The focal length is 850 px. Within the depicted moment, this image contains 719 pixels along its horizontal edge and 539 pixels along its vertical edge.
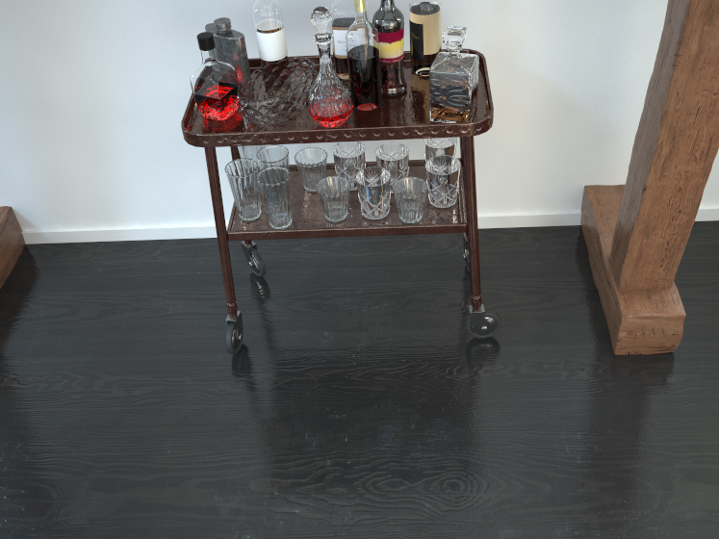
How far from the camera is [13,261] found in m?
2.92

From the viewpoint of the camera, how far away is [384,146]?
238 centimetres

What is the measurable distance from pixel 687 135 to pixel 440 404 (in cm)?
93

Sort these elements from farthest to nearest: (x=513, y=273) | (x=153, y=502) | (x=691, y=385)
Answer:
1. (x=513, y=273)
2. (x=691, y=385)
3. (x=153, y=502)

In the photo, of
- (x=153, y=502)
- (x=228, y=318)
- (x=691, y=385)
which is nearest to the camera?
(x=153, y=502)

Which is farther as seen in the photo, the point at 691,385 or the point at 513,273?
the point at 513,273

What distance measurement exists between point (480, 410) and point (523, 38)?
1.07 m

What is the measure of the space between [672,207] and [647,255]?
7.0 inches

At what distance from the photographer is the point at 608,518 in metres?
2.01

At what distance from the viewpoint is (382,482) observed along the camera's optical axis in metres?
2.13

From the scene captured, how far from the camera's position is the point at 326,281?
9.01ft

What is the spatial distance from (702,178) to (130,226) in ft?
6.07

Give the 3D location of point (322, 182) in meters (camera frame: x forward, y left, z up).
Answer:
(2.30, 0.10, 0.23)

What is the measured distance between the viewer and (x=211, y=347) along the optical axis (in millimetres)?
2549

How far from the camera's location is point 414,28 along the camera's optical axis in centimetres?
219

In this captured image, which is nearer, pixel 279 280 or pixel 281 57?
pixel 281 57

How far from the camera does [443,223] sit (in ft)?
7.41

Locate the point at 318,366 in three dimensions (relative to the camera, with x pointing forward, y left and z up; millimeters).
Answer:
(2460, 120, -280)

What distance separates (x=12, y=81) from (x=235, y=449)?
133 cm

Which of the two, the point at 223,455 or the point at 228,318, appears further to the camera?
the point at 228,318

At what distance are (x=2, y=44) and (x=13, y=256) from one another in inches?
28.8

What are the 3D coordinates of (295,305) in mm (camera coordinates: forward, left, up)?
(2668, 202, -113)

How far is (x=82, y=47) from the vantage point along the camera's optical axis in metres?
2.54
